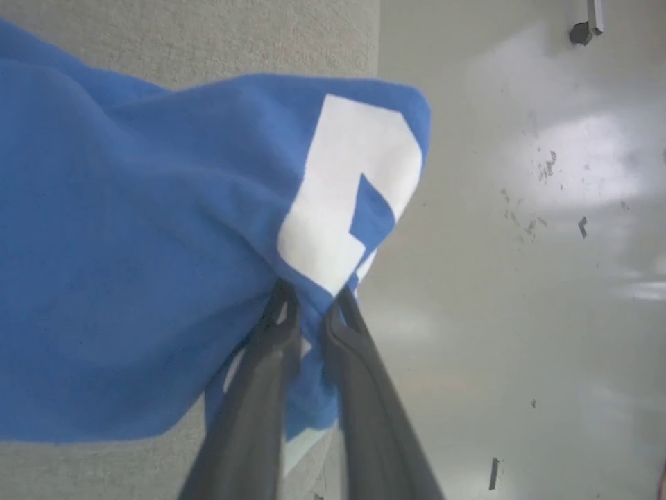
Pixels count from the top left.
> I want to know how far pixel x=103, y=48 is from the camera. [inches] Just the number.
5.6
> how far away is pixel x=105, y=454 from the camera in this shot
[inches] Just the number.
5.6
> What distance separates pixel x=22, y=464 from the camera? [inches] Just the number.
5.0
